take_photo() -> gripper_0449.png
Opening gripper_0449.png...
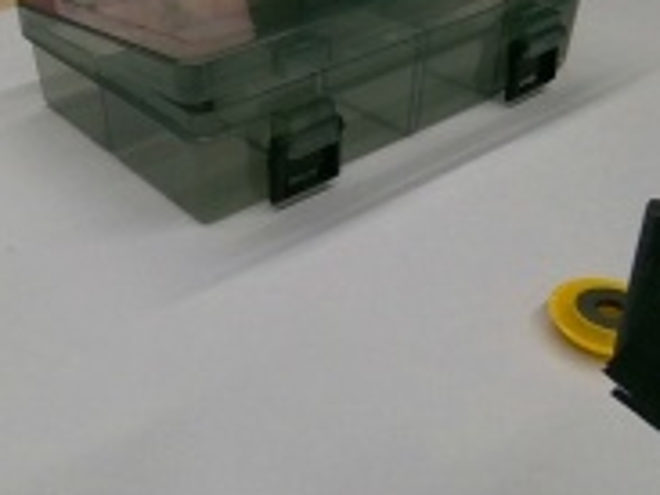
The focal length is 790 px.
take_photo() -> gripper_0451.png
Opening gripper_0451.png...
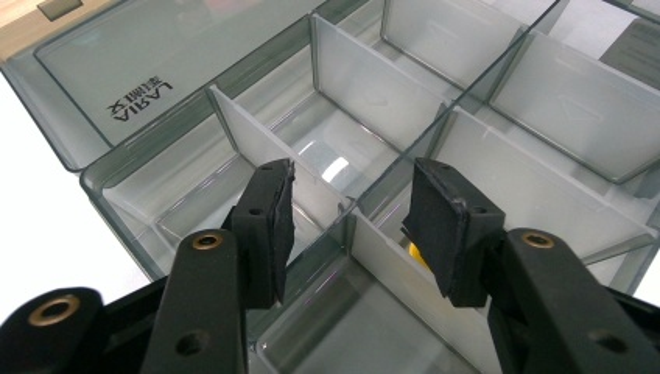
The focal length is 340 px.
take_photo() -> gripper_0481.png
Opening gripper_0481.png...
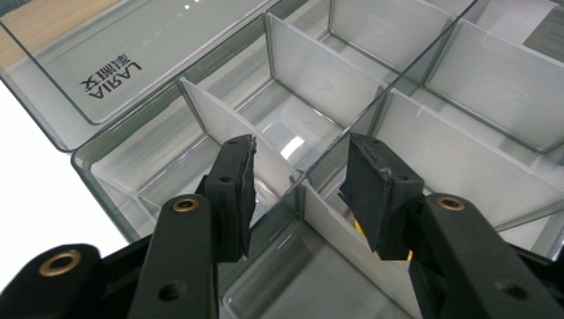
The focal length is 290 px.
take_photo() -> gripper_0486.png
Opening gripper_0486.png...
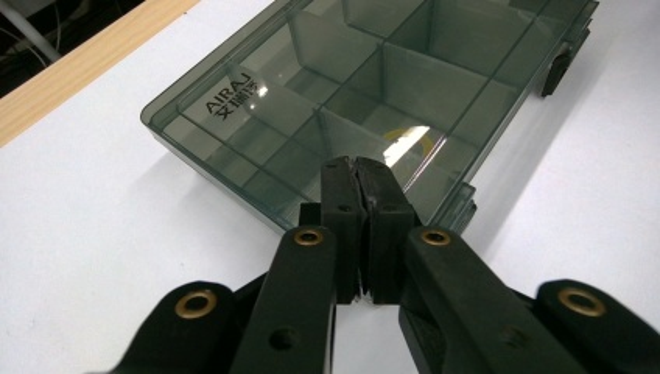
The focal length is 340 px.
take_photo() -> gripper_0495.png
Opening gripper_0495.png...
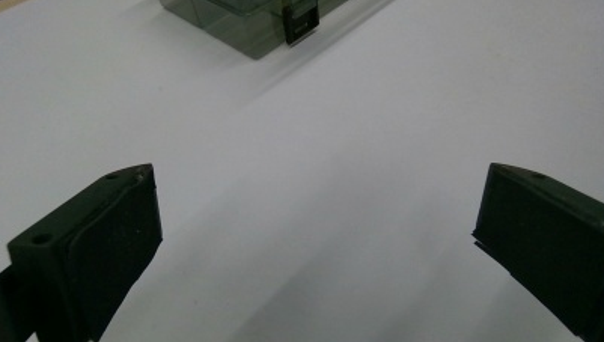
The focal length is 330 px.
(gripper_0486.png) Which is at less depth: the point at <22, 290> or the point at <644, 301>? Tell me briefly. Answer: The point at <644, 301> is closer to the camera.
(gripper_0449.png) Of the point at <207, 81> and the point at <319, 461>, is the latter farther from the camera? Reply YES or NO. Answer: NO
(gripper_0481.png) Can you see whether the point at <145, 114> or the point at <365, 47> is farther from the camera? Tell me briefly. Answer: Farther: the point at <365, 47>
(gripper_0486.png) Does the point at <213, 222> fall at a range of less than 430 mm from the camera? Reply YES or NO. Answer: YES
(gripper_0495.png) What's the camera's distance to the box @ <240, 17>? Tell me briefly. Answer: Its depth is about 193 mm.
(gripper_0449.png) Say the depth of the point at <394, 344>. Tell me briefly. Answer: About 217 mm from the camera.
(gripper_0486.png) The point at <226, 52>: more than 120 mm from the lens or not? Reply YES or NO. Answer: YES
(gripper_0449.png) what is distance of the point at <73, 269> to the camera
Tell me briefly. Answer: 236 mm or so.
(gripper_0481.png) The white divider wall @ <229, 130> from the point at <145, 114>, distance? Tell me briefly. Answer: About 33 mm.
